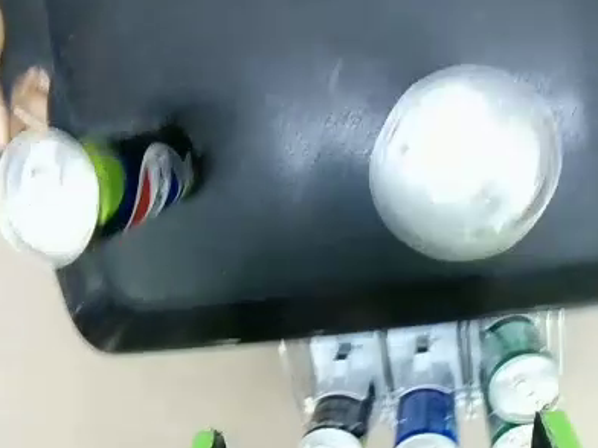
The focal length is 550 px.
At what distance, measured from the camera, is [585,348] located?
46.0cm

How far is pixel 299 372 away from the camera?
0.528 metres

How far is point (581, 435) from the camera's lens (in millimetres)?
477

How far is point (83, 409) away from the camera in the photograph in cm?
60.3

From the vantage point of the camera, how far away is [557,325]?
0.461m

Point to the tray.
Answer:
[307,32]

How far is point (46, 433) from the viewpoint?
0.630 m

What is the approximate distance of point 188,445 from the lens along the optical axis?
578 mm

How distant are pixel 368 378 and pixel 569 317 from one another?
19.7 cm

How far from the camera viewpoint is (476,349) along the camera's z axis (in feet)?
1.561

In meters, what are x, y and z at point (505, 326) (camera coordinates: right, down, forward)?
(0.155, 0.076, 0.390)

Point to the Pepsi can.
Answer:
(80,192)

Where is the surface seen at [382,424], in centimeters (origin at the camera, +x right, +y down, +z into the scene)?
(8.2, 19.9, 52.1)
